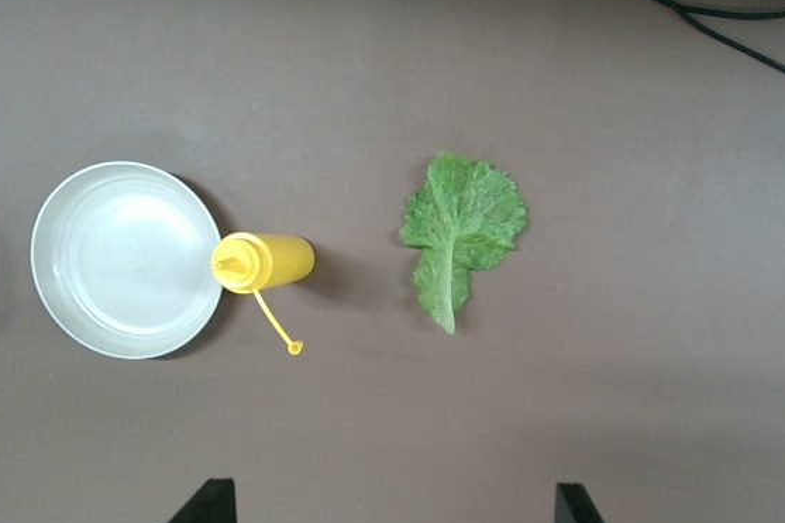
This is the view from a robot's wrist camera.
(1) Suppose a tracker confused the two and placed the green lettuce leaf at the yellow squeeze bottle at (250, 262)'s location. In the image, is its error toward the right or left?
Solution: left
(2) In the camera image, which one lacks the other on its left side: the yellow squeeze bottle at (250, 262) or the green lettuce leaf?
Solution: the yellow squeeze bottle
